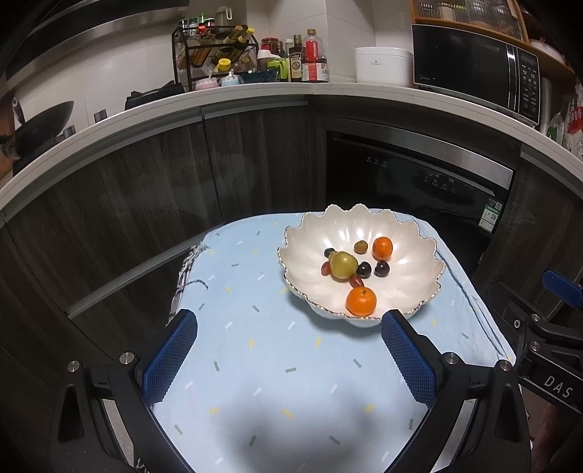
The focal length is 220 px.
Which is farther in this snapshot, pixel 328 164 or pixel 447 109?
pixel 328 164

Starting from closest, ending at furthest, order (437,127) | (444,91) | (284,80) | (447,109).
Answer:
(447,109) → (437,127) → (444,91) → (284,80)

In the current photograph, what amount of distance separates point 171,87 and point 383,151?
2.238ft

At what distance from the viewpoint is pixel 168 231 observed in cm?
54.0

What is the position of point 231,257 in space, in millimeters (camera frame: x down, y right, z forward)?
(17, -113, 455)

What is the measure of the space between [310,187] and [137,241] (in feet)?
2.033

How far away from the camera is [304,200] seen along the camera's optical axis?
82.9 centimetres

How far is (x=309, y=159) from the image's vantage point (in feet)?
2.457

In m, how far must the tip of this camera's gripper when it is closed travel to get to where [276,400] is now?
0.188

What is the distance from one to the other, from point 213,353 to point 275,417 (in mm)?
129

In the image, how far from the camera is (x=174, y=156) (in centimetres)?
45.6

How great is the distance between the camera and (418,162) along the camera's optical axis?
0.486 meters

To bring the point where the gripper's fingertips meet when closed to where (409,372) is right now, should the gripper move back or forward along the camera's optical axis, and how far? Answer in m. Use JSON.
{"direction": "back", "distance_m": 0.057}

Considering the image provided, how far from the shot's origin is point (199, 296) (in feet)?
1.221

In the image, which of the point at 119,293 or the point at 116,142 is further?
the point at 119,293

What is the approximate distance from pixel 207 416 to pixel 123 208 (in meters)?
0.474

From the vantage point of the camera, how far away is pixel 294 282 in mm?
337

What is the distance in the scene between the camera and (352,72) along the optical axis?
2.255ft

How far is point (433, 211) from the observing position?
1.686 feet

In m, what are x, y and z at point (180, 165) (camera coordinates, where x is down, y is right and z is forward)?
(-0.205, -0.260, 0.479)

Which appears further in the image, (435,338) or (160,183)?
(160,183)

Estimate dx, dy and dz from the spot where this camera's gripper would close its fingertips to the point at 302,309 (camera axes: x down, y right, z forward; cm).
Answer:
(6.2, 2.5, 21.7)

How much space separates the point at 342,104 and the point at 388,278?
1.751 feet

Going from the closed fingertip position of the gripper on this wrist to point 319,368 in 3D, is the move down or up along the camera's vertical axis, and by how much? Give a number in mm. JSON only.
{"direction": "down", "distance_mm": 125}

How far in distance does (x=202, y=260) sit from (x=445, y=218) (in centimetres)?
61.9

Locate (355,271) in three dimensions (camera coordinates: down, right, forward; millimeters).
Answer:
(39, 116, 366)

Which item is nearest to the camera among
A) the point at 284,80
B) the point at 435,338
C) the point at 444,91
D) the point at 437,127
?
the point at 435,338
